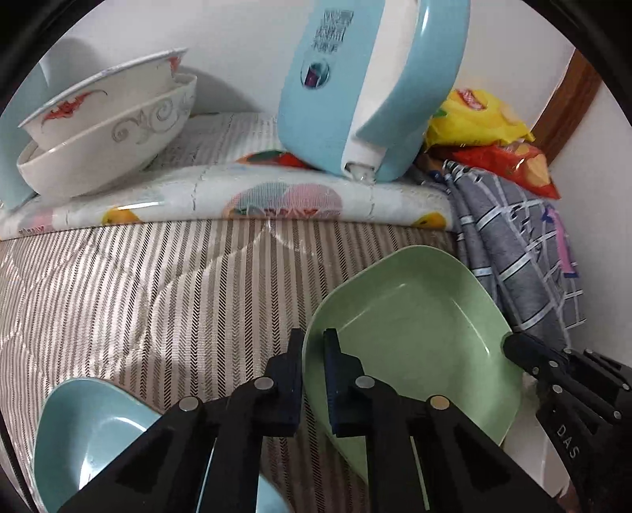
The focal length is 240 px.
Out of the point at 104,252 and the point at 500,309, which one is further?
the point at 500,309

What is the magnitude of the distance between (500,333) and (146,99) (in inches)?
12.48

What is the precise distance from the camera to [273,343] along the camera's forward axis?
132 mm

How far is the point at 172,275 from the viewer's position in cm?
13.7

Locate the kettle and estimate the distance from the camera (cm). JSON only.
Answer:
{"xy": [356, 90], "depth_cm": 12.8}

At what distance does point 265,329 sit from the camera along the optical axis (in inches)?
5.33

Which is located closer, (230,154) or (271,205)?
(271,205)

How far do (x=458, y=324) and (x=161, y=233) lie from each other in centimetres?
22.7

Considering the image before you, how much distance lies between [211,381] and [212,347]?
0.020 meters

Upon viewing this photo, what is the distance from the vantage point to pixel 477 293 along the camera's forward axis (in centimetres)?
14.9

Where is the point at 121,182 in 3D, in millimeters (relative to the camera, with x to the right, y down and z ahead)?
(-153, -73, 139)

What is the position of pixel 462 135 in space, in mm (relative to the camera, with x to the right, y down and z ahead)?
(170, -157, 203)

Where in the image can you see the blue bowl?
[87, 430]

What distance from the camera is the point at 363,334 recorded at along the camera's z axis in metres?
0.143

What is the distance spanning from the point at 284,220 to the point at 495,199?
17.0cm

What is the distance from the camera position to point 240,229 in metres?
0.163

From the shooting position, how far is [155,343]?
11.6 cm

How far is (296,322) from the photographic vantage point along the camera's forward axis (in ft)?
0.463
